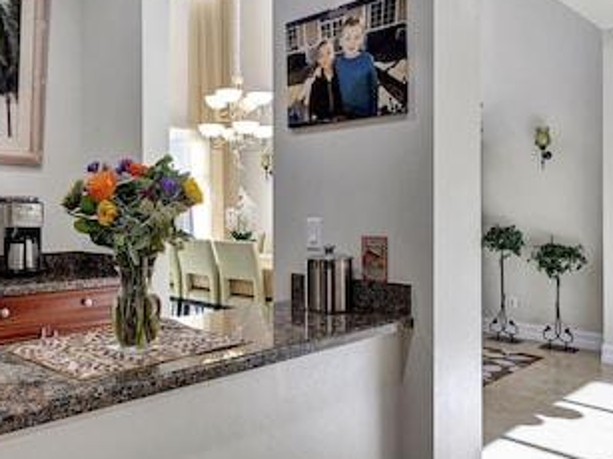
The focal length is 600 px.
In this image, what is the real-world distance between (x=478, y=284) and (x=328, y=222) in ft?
1.80

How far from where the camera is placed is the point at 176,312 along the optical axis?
19.3 feet

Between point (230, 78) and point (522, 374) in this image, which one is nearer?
point (522, 374)

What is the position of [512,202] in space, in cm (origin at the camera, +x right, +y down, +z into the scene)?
(181, -25, 572)

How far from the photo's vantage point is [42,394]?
1.10 meters

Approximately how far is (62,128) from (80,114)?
138mm

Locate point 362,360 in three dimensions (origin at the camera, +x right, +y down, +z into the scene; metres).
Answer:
(0.16, 0.39, 1.86)

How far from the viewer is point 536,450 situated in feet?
10.4

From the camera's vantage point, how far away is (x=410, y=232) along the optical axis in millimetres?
1967

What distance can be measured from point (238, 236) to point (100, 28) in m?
3.16

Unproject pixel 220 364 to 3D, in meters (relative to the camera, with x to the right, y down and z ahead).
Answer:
(-0.20, 0.31, 1.38)

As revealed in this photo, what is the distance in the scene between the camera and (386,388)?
77.3 inches

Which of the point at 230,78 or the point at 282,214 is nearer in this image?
the point at 282,214

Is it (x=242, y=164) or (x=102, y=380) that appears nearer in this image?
(x=102, y=380)

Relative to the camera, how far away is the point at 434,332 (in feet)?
6.36

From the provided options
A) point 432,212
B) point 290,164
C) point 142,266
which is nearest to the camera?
point 142,266

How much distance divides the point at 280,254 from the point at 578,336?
12.8 feet

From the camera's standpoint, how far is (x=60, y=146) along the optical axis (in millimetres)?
3161

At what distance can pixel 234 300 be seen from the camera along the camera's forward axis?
5.24m

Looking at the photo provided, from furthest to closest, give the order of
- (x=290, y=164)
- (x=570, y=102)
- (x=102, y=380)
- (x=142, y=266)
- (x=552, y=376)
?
1. (x=570, y=102)
2. (x=552, y=376)
3. (x=290, y=164)
4. (x=142, y=266)
5. (x=102, y=380)

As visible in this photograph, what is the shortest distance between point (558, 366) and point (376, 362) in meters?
3.35

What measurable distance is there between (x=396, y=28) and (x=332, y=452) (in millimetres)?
1309

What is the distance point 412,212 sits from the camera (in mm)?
1957
